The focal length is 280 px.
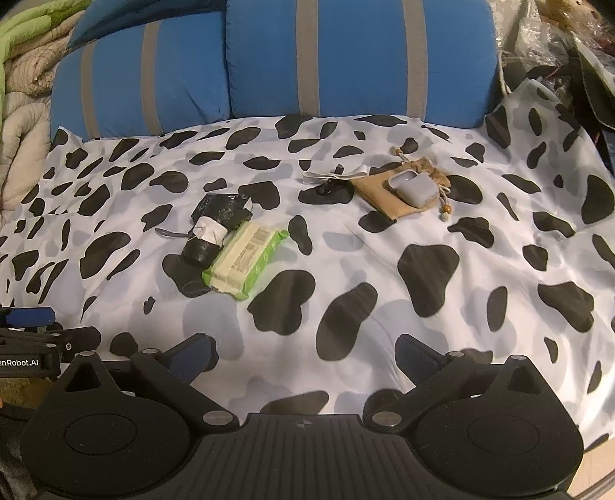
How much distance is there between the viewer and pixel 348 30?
419 millimetres

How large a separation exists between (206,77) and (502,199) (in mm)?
639

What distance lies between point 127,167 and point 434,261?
65.8 cm

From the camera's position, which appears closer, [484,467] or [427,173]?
[484,467]

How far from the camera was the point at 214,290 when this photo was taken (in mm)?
305

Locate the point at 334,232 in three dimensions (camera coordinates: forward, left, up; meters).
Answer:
(0.348, -0.039, 0.043)

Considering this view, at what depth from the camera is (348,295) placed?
11.22 inches

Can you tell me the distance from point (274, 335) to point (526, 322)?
268mm

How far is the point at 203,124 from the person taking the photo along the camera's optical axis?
1.956 feet

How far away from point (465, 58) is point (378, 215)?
42.5 centimetres

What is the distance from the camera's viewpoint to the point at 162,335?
0.908 feet

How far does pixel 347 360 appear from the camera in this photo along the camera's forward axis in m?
0.253

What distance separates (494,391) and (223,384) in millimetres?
246

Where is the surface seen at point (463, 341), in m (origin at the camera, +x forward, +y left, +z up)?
(0.239, -0.153, -0.070)

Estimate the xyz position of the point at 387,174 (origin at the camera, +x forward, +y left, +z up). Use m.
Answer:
(0.398, -0.124, 0.137)

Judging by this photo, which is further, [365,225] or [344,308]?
[365,225]

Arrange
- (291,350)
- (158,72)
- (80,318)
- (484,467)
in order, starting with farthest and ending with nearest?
1. (158,72)
2. (80,318)
3. (291,350)
4. (484,467)

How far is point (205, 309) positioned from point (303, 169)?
0.271 metres

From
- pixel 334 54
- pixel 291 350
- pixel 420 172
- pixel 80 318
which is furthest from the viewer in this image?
pixel 334 54

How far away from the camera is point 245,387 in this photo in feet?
0.827

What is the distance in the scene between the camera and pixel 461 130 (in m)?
0.496

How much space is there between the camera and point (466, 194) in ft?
1.162

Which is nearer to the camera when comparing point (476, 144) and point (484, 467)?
point (484, 467)
